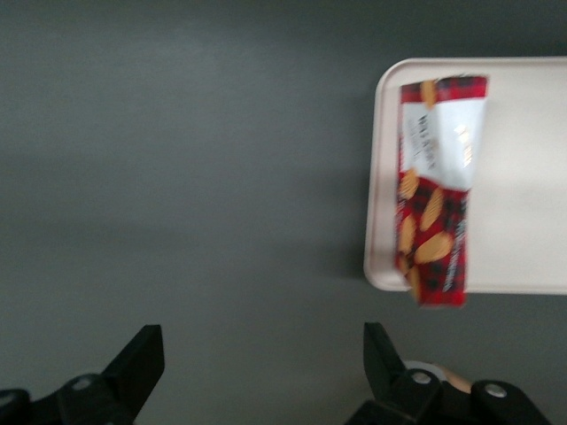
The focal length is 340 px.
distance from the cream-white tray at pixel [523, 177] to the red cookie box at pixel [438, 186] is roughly six inches
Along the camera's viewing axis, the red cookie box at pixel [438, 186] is twelve inches out.
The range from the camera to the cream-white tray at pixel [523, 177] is fifteen inches.
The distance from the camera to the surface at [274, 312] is eighteen inches.
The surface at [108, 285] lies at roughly eighteen inches from the camera.
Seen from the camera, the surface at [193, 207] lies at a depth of seventeen inches.
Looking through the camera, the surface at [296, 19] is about fourteen inches away.
